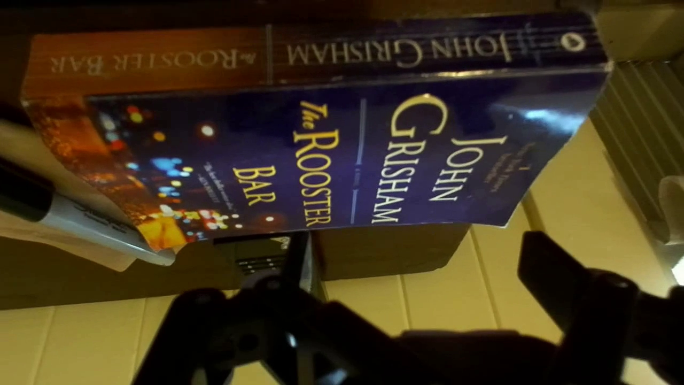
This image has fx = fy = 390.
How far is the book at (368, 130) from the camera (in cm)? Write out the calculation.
Real size ~ 18.1 cm
Endpoints: (46, 144), (582, 121)
Apparent size = sqrt((582 - 46)**2 + (144 - 121)**2) = 536 px
Depth = focal length * real size / apparent size = 390 * 18.1 / 536 = 13.2 cm
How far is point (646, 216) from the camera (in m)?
0.431
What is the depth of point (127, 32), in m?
0.124
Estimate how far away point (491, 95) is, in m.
0.125
